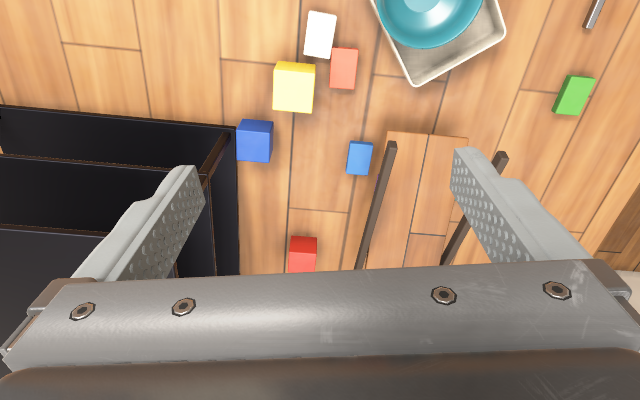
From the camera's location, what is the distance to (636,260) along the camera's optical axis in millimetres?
1647

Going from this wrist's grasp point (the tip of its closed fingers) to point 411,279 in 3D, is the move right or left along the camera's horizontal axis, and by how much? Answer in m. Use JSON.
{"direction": "right", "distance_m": 0.017}

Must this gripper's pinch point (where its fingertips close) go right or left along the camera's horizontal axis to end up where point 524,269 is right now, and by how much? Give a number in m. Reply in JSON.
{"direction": "right", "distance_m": 0.039}

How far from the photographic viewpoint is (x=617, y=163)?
55.2cm

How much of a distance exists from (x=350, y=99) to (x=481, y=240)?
0.403 m

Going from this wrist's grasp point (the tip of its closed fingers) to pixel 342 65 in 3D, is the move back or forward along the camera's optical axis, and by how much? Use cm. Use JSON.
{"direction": "forward", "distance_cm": 30.4}

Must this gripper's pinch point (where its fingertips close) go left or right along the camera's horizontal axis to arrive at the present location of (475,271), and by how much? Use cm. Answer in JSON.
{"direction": "right", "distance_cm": 3.0}

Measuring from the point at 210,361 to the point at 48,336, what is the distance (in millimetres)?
33

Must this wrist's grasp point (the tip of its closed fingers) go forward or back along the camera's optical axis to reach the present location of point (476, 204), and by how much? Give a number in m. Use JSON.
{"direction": "back", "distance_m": 0.031}

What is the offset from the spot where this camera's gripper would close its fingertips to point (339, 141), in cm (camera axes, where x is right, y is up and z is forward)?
(2.7, 7.5, 37.3)

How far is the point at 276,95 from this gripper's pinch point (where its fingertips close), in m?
0.315

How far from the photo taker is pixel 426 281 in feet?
0.240

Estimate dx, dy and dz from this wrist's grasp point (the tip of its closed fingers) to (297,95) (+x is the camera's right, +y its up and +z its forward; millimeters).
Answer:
(-29, 117, 287)

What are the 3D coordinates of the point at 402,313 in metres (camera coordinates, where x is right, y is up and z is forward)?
(0.015, -0.021, 0.067)

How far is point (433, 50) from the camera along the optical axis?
18.35 inches

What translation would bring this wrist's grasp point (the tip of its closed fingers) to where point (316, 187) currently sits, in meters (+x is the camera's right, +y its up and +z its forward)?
(-0.007, 0.009, 0.415)

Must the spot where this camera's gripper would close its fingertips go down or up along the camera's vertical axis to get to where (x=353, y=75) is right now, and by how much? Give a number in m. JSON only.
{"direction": "up", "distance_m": 0.150}

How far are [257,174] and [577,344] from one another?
1.734 ft

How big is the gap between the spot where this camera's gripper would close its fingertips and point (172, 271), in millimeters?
223

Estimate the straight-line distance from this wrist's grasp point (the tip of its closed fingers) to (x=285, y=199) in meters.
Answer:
0.431
